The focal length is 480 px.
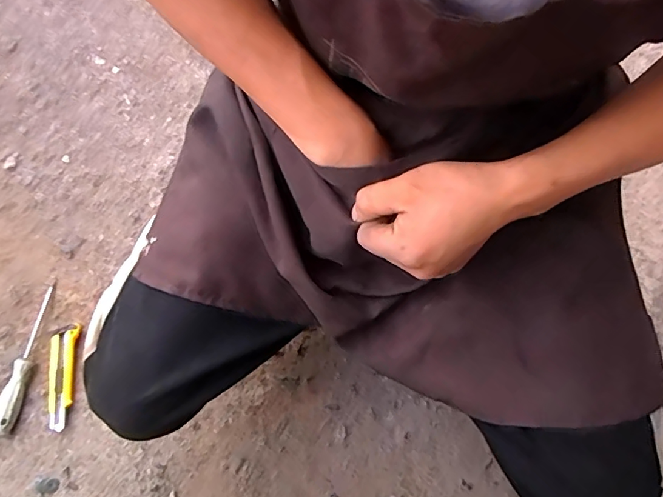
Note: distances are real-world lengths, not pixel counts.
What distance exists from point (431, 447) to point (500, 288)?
0.360 metres

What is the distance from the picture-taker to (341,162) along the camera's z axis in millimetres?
372

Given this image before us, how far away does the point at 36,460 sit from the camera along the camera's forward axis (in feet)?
2.288

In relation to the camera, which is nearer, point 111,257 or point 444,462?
point 444,462

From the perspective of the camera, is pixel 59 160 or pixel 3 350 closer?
pixel 3 350

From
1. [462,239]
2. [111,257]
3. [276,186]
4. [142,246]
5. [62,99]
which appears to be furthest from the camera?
[62,99]

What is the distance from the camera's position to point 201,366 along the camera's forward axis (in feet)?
1.610

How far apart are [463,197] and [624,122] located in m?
0.109

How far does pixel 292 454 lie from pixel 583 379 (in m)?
0.448

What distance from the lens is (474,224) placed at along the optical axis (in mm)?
319

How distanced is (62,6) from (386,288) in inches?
33.55

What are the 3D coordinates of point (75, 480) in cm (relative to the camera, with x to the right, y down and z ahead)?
(-35.8, 32.6, 68.8)

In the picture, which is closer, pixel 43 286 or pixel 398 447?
pixel 398 447

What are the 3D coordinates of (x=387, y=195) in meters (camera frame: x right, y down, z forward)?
(0.039, -0.037, 0.336)

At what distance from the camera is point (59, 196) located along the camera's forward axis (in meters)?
0.805

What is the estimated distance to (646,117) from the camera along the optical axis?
0.293 meters

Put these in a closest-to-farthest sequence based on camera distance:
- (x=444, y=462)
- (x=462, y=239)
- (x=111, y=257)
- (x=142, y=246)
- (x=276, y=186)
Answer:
(x=462, y=239) < (x=276, y=186) < (x=142, y=246) < (x=444, y=462) < (x=111, y=257)

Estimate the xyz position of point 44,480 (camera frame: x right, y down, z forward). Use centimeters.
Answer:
(-40.2, 32.6, 69.1)

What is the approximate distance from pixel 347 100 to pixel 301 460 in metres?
0.539

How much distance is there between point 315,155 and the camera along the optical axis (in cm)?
36.9

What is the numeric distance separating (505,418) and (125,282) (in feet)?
1.285

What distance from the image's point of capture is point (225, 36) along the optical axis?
328 mm

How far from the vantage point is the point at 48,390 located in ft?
2.340
